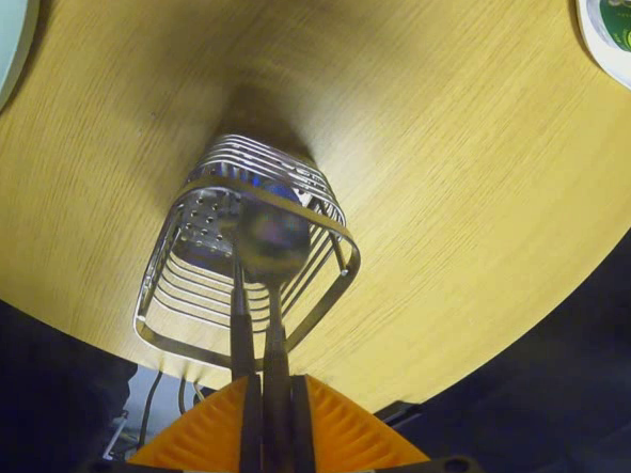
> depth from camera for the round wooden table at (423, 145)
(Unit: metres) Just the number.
0.208
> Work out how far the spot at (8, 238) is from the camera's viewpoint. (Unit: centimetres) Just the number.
21.0
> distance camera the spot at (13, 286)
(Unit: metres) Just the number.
0.237
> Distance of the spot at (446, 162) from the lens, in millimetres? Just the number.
216
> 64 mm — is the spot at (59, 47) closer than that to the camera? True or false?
false
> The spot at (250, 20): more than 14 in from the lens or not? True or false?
false
